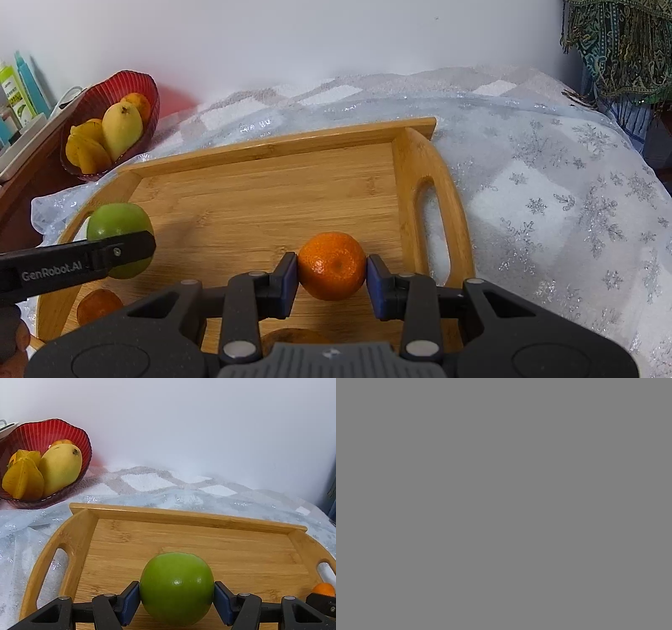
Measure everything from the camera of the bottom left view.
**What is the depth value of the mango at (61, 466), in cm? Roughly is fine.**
28 centimeters

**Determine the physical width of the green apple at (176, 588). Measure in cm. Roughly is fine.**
5 centimeters

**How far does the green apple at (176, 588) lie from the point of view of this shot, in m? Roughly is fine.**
0.12 meters

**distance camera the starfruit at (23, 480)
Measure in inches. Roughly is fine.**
9 inches

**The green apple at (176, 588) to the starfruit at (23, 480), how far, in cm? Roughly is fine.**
28 centimeters

